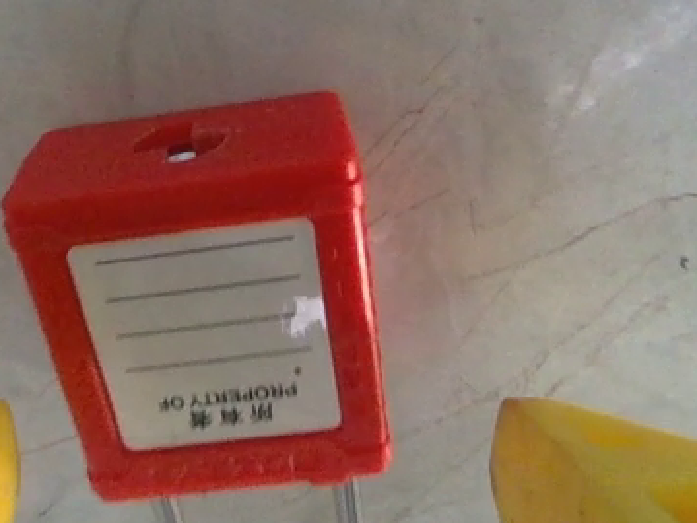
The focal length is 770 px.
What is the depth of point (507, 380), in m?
0.114
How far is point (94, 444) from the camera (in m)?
0.094
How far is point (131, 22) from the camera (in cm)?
9.2
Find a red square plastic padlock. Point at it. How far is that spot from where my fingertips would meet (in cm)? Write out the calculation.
Where the fingertips would meet: pixel (253, 439), depth ≈ 9.3 cm
Red square plastic padlock: pixel (191, 244), depth ≈ 8.2 cm
Ahead = object depth - fingertip depth = 8.2 - 9.3 = -1.1 cm
Right of the fingertips ≈ -0.7 cm
Down from the fingertips ≈ -2.5 cm
Straight-line distance = √(ahead² + right² + down²) = √((-1.1)² + (-0.7)² + (-2.5)²) = 2.8 cm
